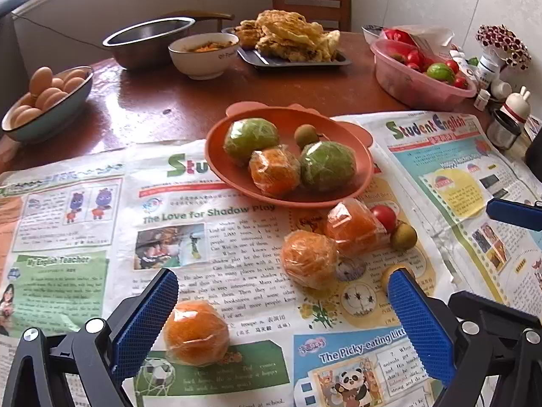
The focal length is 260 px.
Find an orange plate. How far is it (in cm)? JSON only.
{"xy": [346, 134], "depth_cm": 26.7}
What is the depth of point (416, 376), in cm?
13.9
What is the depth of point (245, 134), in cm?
22.4
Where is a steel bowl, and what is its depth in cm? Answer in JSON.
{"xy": [141, 46], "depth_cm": 34.1}
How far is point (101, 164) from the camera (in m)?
0.235
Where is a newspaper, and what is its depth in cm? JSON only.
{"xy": [320, 383], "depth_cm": 13.9}
